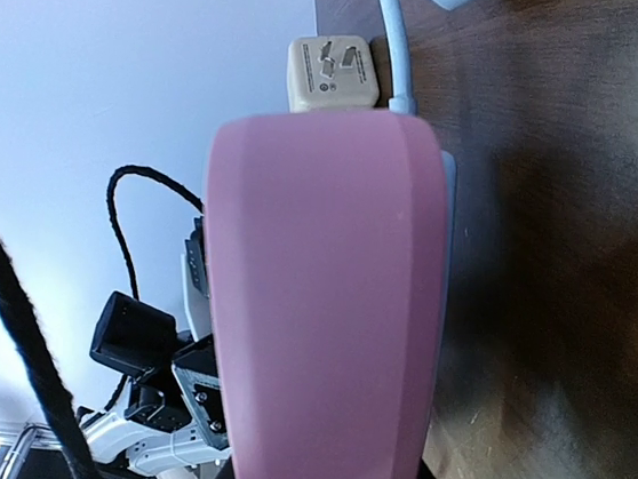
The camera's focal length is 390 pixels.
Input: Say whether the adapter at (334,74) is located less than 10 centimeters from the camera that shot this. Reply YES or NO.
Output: NO
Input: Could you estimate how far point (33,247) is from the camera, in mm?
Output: About 535 millimeters from the camera.
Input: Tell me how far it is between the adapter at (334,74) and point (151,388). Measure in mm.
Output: The distance is about 305 millimeters.
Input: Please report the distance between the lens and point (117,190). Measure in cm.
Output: It's about 52.6 centimeters away.
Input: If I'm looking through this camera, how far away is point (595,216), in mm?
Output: Maybe 83 millimeters.
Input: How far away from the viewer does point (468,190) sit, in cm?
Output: Estimated at 15.3 centimeters.
